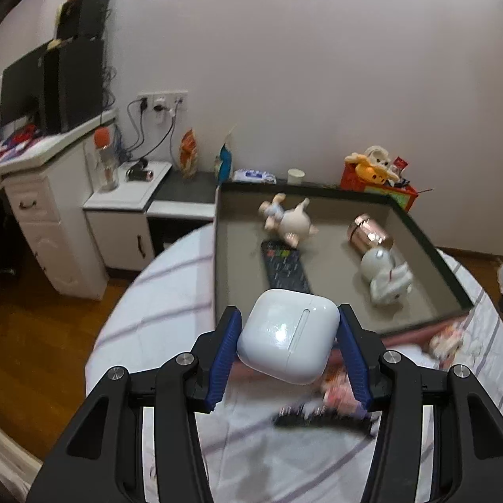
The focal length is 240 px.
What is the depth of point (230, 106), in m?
0.906
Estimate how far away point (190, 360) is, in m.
0.072
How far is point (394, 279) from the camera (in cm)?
24.4
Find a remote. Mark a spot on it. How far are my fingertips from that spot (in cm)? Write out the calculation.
Where the fingertips would meet: pixel (285, 312), depth ≈ 13.1 cm
Remote: pixel (286, 273), depth ≈ 26.2 cm
Forward = object depth - fingertip depth = 26.2 - 13.1 = 13.1 cm
Right of the fingertips ≈ 0.1 cm
Down from the fingertips ≈ -0.8 cm
Straight-line distance = √(forward² + right² + down²) = √(13.1² + 0.1² + (-0.8)²) = 13.1 cm
